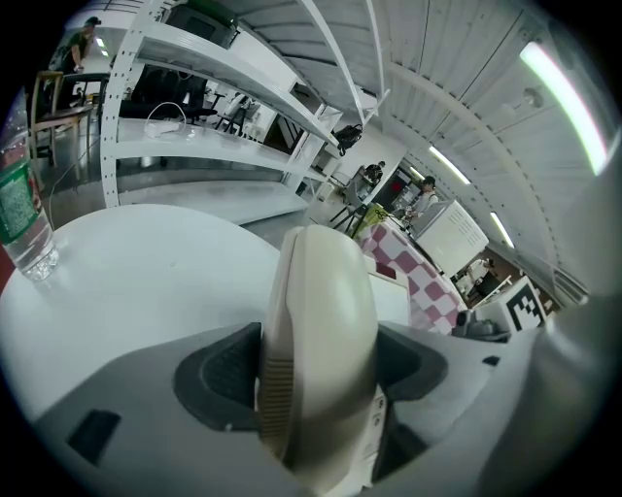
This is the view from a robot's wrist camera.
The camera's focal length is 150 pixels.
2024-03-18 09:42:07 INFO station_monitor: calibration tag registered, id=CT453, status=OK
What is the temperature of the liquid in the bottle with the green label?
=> The temperature of the liquid cannot be determined from the photo.
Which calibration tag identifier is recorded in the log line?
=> The identifier is CT453.
How far is the spot at pixel (201, 266) from me, looking through this camera?
=> 16.4 centimetres.
The rounded handset at (316, 341) and the spot at pixel (216, 244): which is further from the camera?
=> The more distant is the spot at pixel (216, 244).
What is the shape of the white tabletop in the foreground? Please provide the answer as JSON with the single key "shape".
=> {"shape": "round"}
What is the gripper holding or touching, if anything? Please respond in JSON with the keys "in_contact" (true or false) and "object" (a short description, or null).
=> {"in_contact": true, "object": "a smooth, elongated beige object resembling a handset"}
